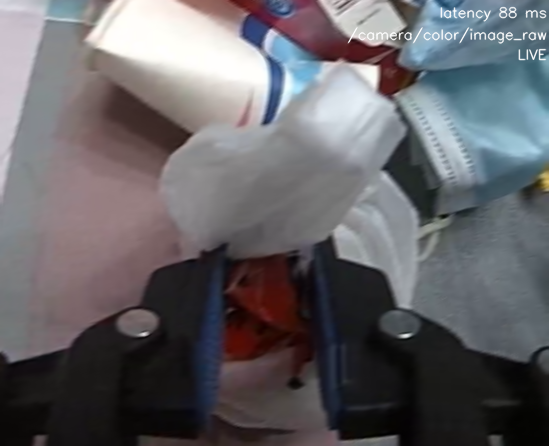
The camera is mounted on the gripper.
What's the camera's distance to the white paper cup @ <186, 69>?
143 mm
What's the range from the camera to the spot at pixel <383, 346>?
82 mm
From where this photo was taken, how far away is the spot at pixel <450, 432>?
63 mm
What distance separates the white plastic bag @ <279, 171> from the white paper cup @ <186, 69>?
63 mm
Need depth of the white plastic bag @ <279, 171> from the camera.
98 mm
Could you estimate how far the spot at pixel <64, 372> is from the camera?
72 mm
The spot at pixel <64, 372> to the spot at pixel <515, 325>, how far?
201 mm
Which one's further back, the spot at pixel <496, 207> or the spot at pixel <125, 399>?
the spot at pixel <496, 207>
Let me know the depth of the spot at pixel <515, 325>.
215 mm
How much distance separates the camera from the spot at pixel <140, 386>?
75 mm
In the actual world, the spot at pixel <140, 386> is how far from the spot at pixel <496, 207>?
204 mm
